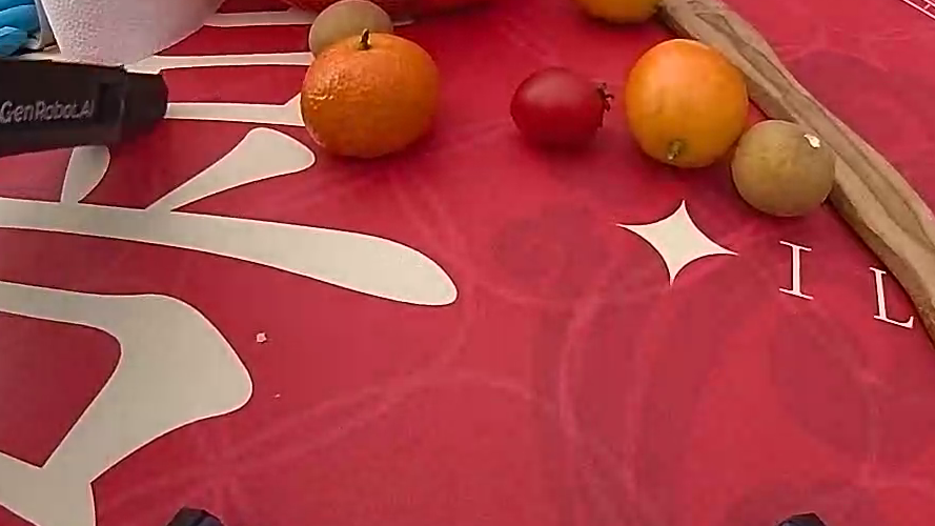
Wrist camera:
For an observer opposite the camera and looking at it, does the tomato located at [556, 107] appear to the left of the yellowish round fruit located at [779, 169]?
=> no
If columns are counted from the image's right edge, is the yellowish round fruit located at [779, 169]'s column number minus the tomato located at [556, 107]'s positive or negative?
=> negative
